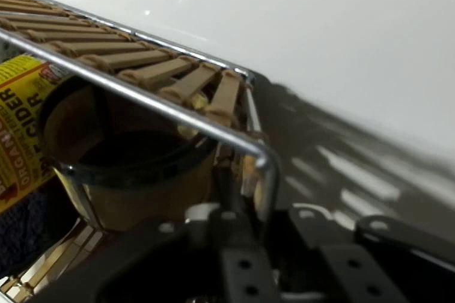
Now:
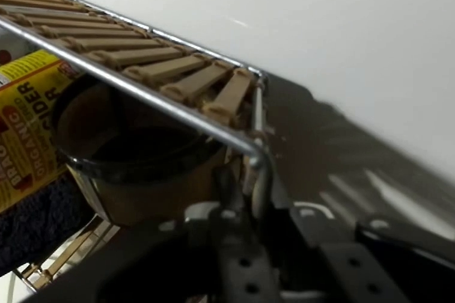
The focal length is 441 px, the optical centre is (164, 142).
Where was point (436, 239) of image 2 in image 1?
on the gripper
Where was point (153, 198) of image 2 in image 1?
moved
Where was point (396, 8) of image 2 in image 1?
out of view
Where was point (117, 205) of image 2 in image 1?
moved
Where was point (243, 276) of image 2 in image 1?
on the gripper
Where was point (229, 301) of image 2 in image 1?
on the gripper
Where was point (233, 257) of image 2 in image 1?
on the gripper
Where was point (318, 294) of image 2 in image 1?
on the gripper
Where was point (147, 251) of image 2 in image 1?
on the gripper
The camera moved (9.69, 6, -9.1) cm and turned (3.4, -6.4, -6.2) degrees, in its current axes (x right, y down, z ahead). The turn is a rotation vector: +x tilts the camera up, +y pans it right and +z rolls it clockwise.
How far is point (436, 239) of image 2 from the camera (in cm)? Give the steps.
Same point in image 1: it moves with the camera, so can't triangulate
Depth by eye ~ 11.5 cm
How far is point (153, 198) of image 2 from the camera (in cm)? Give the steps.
Same point in image 1: it moved, so can't triangulate
Depth by eye ~ 18.7 cm
